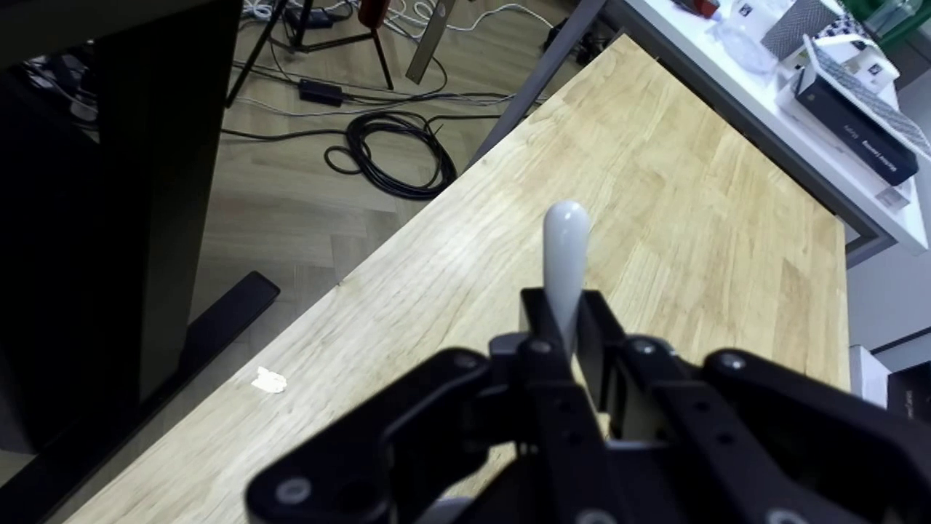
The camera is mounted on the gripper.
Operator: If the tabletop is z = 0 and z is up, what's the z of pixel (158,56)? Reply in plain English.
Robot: Its height is 0.067 m.
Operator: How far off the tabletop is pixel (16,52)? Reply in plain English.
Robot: Its height is 0.161 m.
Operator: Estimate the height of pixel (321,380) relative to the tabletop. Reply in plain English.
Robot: It's 0.000 m up.
